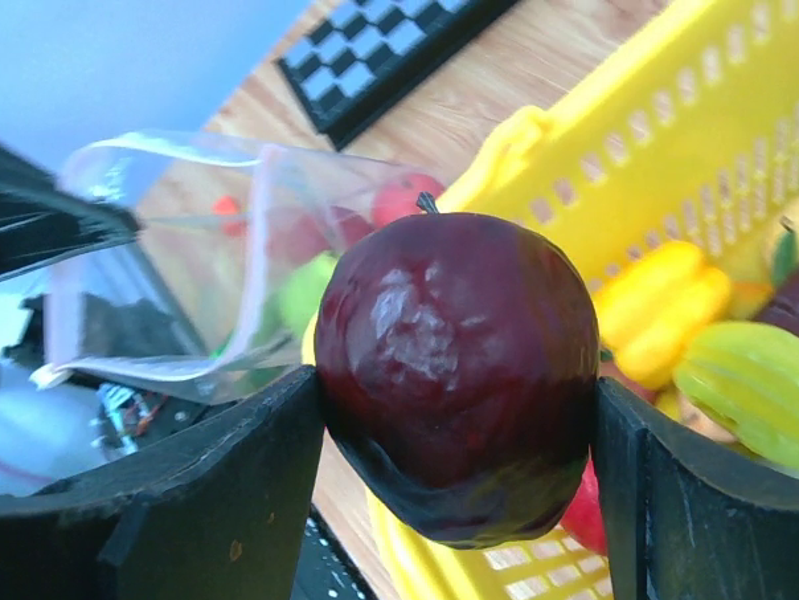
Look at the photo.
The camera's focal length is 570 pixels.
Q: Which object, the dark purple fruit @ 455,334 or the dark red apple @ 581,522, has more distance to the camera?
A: The dark red apple is further away.
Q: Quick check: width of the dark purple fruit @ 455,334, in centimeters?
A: Approximately 6.4 cm.
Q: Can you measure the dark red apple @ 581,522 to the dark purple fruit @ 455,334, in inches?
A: Best guess: 8.9 in.
